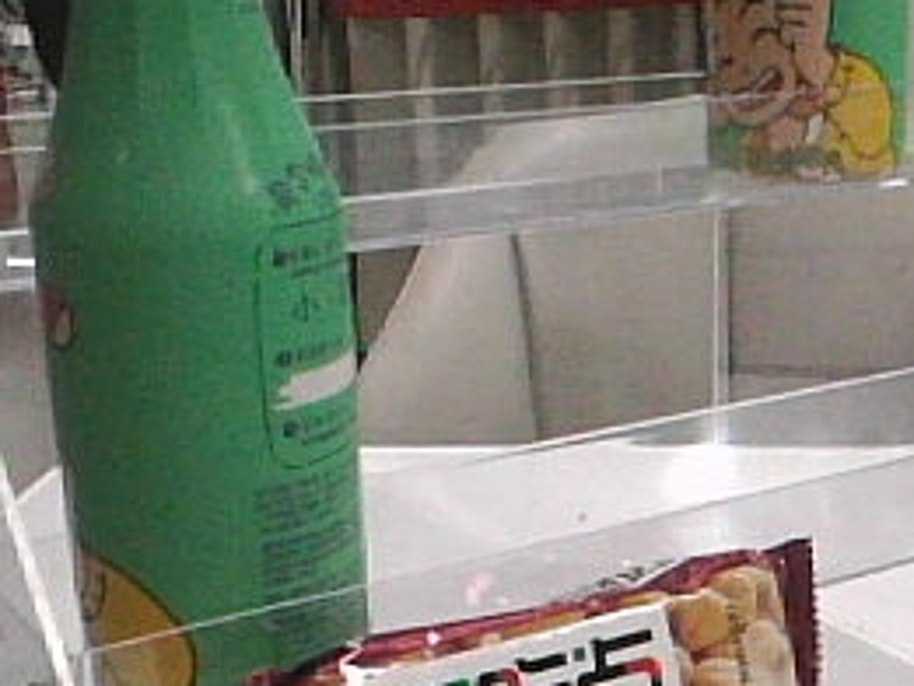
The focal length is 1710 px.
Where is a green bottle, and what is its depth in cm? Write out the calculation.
Pixel: (187, 208)
Opposite edges: (36, 258), (343, 227)
Size in the image = sqrt((343 - 36)^2 + (258 - 227)^2) = 309 px
Real size ≈ 6.4 cm
Distance from the camera = focal length * real size / size in the image = 1710 * 6.4 / 309 = 35.4 cm
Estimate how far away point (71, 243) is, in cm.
35.6
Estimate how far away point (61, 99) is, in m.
0.362
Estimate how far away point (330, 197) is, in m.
0.375
